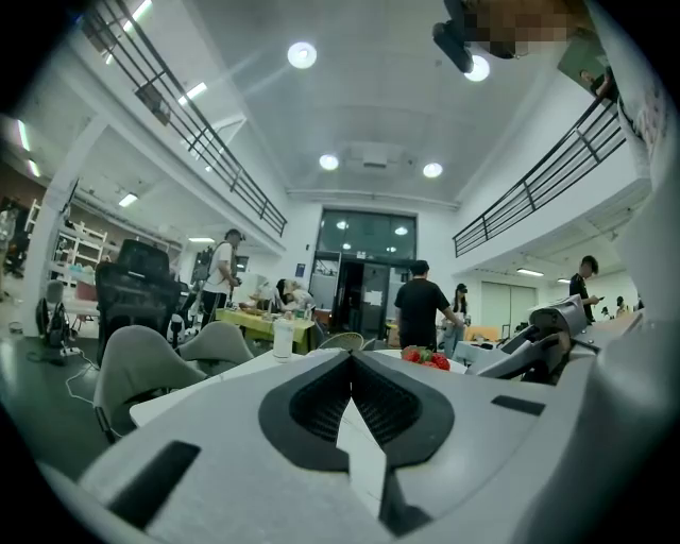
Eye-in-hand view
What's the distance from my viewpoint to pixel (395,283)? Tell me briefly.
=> From where the picture was taken, pixel (395,283) is about 5.29 m away.
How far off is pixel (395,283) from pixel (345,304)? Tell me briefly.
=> A straight line from pixel (345,304) to pixel (395,283) would be 1.83 m long.
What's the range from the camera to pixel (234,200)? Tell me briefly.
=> Along the camera's viewing axis, pixel (234,200) is 2.93 m out.
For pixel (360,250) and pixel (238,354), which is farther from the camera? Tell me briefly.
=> Between pixel (360,250) and pixel (238,354), the one lying at greater depth is pixel (360,250).
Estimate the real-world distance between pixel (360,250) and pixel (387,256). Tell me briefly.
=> Pixel (360,250) and pixel (387,256) sit about 0.95 m from each other.
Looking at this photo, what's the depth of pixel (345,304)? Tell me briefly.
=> Along the camera's viewing axis, pixel (345,304) is 5.30 m out.
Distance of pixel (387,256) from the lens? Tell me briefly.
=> The distance between the lens and pixel (387,256) is 5.48 m.
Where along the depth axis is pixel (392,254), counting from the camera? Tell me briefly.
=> Pixel (392,254) sits 5.49 m from the camera.
